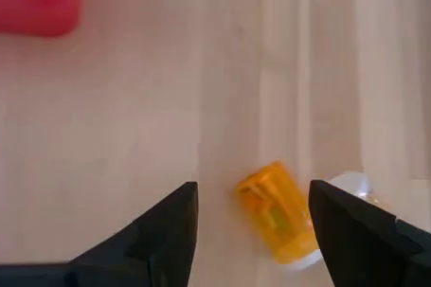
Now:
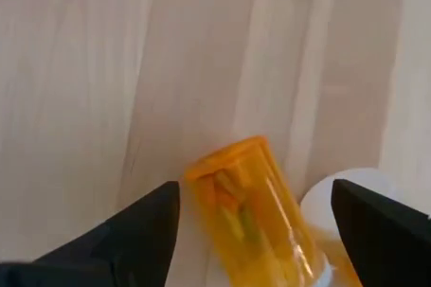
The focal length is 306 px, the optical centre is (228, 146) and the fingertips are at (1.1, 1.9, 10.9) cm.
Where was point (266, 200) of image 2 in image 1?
[287, 200]
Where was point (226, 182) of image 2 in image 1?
[260, 192]
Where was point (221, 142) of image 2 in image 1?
[253, 168]
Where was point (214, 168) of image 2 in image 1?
[250, 183]
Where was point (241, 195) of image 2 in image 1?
[269, 199]
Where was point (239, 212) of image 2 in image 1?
[271, 211]
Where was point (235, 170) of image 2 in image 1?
[264, 183]
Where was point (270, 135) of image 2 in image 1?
[284, 159]
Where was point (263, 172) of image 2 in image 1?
[282, 183]
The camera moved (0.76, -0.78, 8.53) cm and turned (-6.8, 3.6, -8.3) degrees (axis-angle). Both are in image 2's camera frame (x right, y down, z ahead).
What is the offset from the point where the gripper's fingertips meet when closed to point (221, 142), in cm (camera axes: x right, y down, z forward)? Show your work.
Same point in image 1: (253, 168)
Lens distortion: small, but the parallax is too slight for a reliable depth
Estimated depth: about 14.4 cm
Right of the camera = (x - centre x) * depth / focal length = (221 - 228) * 14.4 / 306 = -0.3 cm
Down from the camera = (y - centre y) * depth / focal length = (142 - 146) * 14.4 / 306 = -0.2 cm
Offset = (right, down, depth) - fingertips = (-0.3, -0.2, 14.4) - (1.1, 1.9, 10.9) = (-1.4, -2.1, 3.5) cm
Between the fingers? no
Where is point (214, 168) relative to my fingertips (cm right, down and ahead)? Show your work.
Same point in image 1: (250, 183)
Lens distortion: small
Corrected for the turn = (250, 183) rotated by (6.8, -3.6, 8.3) degrees = (228, 148)
Disparity in y = 148 - 168 = -20 px
Pixels from centre = 148 - 146 = 2 px
Depth = (focal length * move down - pixels from centre * move ahead) / disparity = (306 * (-0.78) - 2 * 8.53) / (-20) = (-238.68 - 17.06) / (-20) = -255.74 / (-20) = 12.8 cm
Right of the camera = (x - centre x) * depth / focal length = (214 - 228) * 12.8 / 306 = -0.6 cm
Down from the camera = (y - centre y) * depth / focal length = (168 - 146) * 12.8 / 306 = 0.9 cm
Offset = (right, down, depth) - fingertips = (-0.6, 0.9, 12.8) - (1.1, 1.9, 10.9) = (-1.7, -1.0, 1.9) cm
Between the fingers? no
